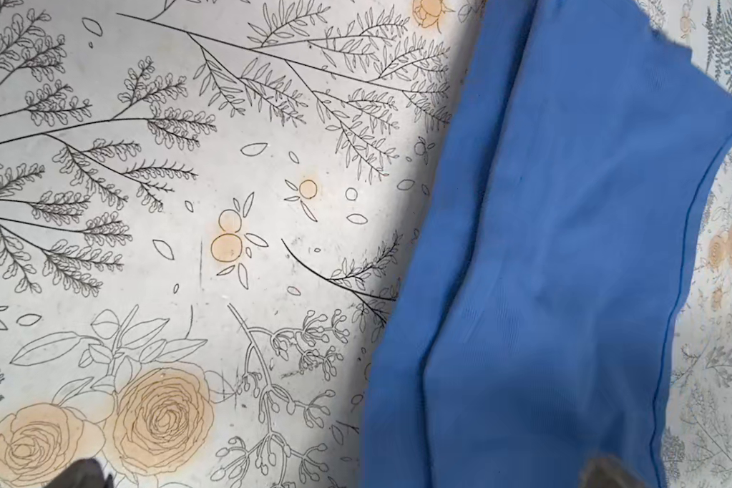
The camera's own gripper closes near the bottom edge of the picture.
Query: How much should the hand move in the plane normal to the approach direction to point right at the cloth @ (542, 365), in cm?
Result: 11.5 centimeters to the right, 10.6 centimeters down
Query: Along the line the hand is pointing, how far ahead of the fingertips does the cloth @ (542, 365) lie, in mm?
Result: 136 millimeters
